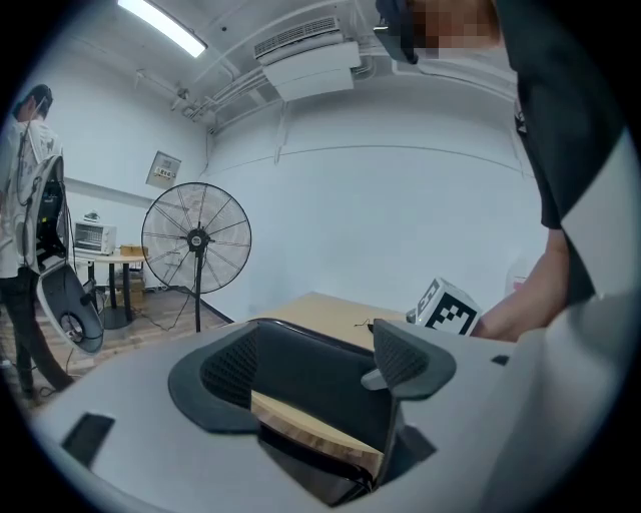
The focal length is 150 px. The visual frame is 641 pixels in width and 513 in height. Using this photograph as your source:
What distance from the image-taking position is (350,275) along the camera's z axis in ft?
4.12

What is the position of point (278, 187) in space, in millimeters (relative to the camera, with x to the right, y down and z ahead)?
(-450, -726, 1598)

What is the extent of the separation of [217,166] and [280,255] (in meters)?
2.15

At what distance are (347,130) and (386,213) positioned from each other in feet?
3.38

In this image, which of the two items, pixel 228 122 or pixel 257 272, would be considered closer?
pixel 257 272

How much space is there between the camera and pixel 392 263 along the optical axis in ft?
3.75

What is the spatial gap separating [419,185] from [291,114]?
74.81 inches

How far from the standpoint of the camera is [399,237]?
1.14m

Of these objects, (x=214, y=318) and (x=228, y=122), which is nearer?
(x=214, y=318)

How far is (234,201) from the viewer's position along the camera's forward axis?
3.326 ft

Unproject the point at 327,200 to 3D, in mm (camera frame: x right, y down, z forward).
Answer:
(75, -484, 1378)

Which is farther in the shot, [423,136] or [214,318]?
[214,318]

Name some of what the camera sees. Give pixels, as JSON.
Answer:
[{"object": "black chair panel", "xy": [310, 376]}]

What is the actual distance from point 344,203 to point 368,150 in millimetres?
600

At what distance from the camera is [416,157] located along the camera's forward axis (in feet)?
3.61

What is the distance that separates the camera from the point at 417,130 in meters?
1.09

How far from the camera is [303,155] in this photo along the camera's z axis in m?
1.51

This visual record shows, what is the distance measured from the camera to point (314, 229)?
1401 mm
